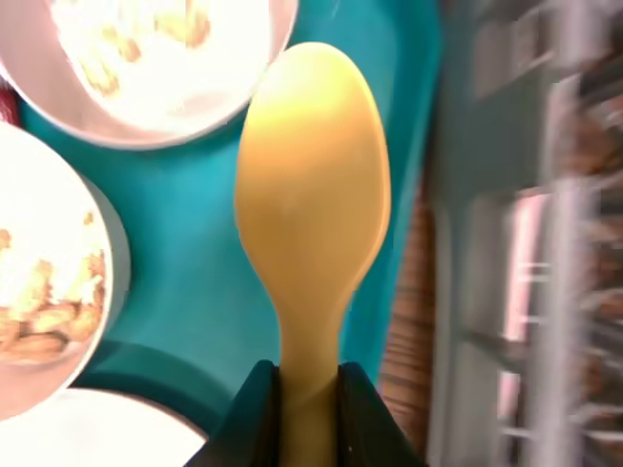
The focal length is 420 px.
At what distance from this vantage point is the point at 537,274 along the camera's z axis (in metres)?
0.113

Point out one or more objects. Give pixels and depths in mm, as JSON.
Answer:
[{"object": "teal tray", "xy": [207, 299], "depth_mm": 208}, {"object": "yellow spoon", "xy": [313, 195], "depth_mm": 91}]

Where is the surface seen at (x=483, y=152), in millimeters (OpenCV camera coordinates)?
(61, -29, 151)

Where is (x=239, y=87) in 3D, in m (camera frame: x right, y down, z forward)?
(-0.034, -0.070, 0.199)

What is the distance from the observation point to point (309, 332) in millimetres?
88

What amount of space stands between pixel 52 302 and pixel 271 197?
0.514ft

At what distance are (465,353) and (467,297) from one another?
21 millimetres

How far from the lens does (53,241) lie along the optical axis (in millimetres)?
196

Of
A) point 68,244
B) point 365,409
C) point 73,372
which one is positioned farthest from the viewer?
point 68,244

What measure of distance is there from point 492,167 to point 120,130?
161mm

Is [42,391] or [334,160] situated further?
[42,391]

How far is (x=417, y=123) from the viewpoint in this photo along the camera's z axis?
197 millimetres

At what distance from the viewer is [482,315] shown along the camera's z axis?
0.152 m

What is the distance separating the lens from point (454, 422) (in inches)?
6.37

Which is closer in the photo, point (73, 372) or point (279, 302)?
point (279, 302)

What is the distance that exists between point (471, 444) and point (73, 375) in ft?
0.500

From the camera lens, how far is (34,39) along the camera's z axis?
175 mm

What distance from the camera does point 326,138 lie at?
0.092m
